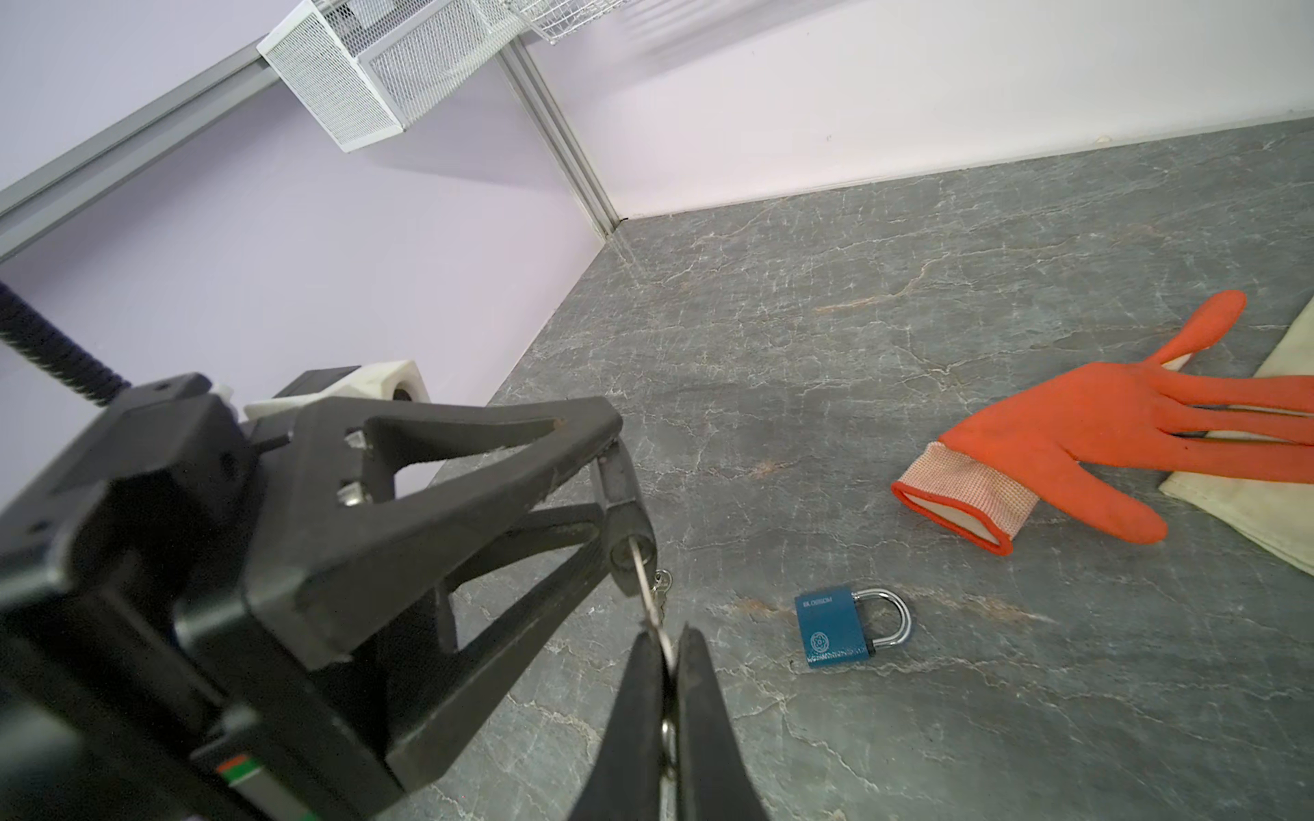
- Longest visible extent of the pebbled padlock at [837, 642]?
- About 62 millimeters.
